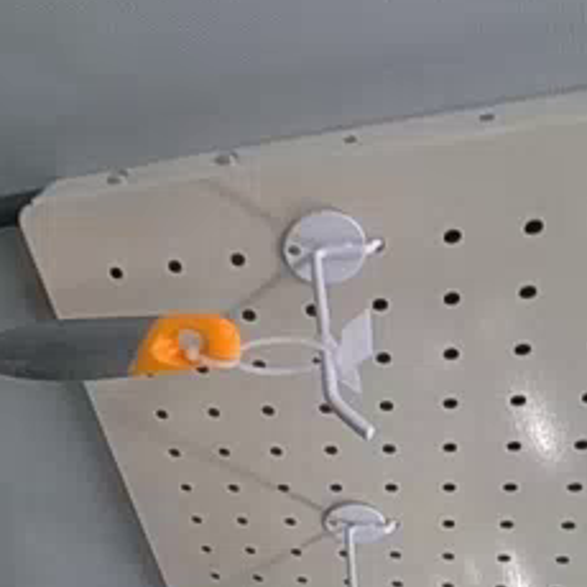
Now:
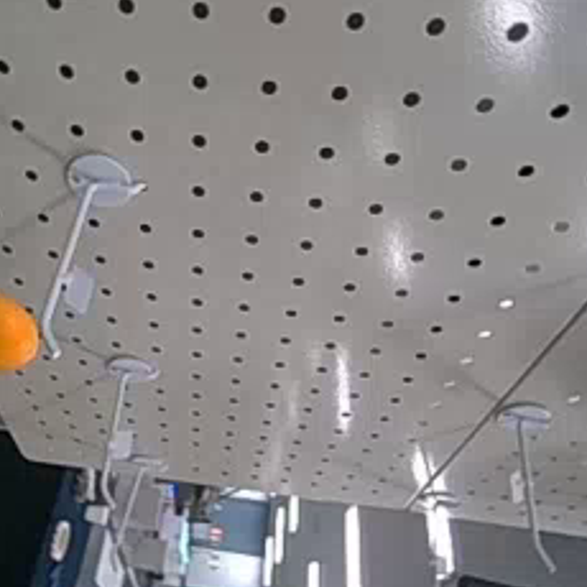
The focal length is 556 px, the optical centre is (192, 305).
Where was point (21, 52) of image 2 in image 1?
[294, 441]
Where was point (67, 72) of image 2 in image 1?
[331, 450]
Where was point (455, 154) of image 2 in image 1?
out of view
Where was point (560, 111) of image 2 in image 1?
out of view
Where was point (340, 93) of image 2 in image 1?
[583, 444]
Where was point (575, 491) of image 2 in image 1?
out of view
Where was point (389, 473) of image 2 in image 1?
out of view
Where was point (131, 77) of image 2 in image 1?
[388, 449]
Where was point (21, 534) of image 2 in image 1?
out of view
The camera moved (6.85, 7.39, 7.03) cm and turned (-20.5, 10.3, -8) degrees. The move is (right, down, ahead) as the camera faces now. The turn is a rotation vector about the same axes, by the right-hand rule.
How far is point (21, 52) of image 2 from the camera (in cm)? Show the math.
Match in image 1: (294, 441)
Lens distortion: small
With the camera's turn undone = (294, 441) rotated by (20.5, -10.3, 8) degrees = (186, 244)
Shift in y = 244 - 52 = 192 px
Pixels from centre = 244 - 305 = -61 px
Depth = (focal length * move down - pixels from centre * move ahead) / shift = (556 * 7.39 - (-61) * 7.03) / 192 = (4108.84 - (-428.83)) / 192 = 4537.67 / 192 = 23.6 cm
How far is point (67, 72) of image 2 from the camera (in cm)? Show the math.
Match in image 1: (331, 450)
Lens distortion: small
With the camera's turn undone = (331, 450) rotated by (20.5, -10.3, 8) degrees = (218, 257)
Shift in y = 257 - 72 = 185 px
Pixels from centre = 257 - 305 = -48 px
Depth = (focal length * move down - pixels from centre * move ahead) / shift = (556 * 7.39 - (-48) * 7.03) / 185 = (4108.84 - (-337.44)) / 185 = 4446.28 / 185 = 24.0 cm
